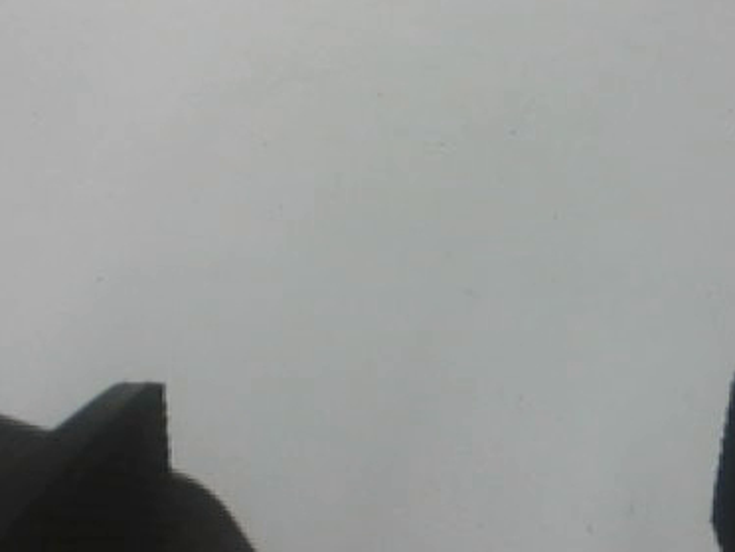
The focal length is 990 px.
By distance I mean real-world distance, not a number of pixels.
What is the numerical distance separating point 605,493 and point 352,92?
0.627 feet

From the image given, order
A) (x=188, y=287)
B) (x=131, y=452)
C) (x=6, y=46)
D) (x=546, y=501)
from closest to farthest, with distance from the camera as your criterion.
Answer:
1. (x=131, y=452)
2. (x=546, y=501)
3. (x=188, y=287)
4. (x=6, y=46)

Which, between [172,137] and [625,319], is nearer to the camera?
[625,319]

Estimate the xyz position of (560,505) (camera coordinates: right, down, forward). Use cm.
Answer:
(6.6, 7.8, 34.0)

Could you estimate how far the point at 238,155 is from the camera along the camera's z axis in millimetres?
411

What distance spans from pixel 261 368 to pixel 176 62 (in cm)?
14.7

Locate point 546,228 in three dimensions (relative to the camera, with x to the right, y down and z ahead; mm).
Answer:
(70, -18, 380)

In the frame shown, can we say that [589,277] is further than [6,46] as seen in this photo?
No

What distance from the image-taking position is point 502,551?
0.338m

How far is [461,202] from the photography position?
1.277 feet

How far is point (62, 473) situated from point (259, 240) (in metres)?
0.300

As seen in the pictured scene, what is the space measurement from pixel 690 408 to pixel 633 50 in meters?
0.153

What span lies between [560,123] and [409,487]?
6.16 inches

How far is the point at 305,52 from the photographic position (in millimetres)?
425

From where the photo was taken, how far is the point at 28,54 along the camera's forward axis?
0.444 meters

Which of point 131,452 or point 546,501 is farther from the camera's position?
point 546,501

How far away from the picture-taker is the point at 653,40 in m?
0.405

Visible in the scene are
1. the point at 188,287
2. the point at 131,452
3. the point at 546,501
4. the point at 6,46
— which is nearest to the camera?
the point at 131,452

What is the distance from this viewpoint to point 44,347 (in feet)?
1.277

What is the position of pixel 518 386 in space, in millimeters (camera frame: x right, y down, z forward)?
(55, 40, 358)

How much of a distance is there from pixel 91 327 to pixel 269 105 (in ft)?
0.375

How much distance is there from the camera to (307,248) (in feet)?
1.281

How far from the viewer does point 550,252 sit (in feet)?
1.235
